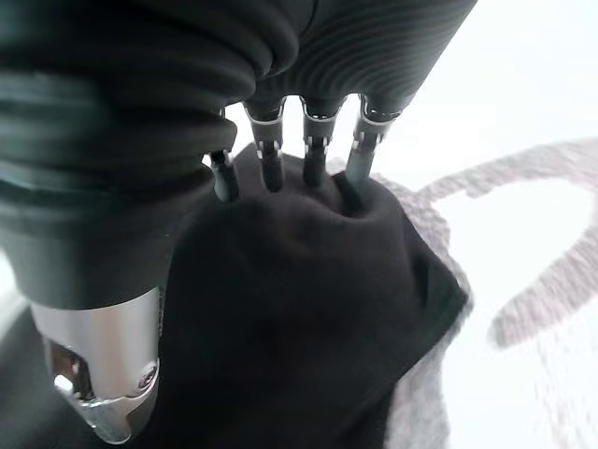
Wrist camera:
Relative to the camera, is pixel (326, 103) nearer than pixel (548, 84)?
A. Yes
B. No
A.
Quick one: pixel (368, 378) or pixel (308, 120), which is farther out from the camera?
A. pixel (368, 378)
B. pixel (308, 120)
A.
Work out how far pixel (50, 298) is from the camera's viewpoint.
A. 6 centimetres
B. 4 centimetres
A.
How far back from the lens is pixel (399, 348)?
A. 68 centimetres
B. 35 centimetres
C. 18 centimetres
C.
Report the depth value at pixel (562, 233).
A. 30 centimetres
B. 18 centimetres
B.
